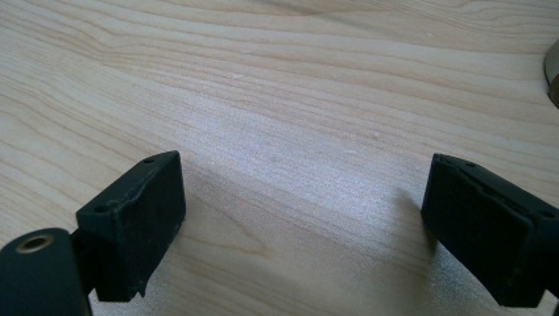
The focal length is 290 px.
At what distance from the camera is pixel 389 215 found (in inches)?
3.92

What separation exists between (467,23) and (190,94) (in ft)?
0.461

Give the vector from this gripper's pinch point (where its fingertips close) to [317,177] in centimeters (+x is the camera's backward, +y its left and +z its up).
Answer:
(0.6, -0.5, -0.1)

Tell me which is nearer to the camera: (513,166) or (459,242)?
(459,242)

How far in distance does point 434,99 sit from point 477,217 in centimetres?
7.0

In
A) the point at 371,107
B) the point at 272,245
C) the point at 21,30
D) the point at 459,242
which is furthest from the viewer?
the point at 21,30

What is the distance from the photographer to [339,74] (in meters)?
0.128

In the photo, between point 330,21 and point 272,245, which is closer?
point 272,245

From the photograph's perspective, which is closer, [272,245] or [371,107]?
[272,245]

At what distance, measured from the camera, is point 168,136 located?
11.4 centimetres

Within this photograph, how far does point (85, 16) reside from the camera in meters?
0.146

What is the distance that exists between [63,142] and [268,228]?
88 millimetres

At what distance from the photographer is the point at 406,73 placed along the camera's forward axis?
0.128m

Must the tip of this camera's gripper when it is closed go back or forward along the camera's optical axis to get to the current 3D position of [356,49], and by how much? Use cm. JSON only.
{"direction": "forward", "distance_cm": 2.3}

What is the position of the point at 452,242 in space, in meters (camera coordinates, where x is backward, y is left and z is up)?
(-0.076, -0.046, -0.023)

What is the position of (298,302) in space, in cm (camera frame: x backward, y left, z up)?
(-8.7, -0.6, -4.4)

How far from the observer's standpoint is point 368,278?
90 mm

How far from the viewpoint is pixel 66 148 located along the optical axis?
0.367 ft

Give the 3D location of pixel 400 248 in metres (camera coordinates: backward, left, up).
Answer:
(-0.095, -0.040, -0.030)

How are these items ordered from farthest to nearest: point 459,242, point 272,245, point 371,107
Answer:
point 371,107 → point 272,245 → point 459,242

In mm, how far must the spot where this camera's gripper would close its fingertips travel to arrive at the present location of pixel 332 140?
18

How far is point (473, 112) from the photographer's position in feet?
0.390

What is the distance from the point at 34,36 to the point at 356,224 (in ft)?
0.569

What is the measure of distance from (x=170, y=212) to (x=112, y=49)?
0.100 metres

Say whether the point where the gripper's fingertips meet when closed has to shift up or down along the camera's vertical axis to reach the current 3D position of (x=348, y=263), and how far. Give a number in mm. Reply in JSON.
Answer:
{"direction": "down", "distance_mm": 28}

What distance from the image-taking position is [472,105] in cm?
12.0

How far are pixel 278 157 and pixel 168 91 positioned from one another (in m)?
0.058
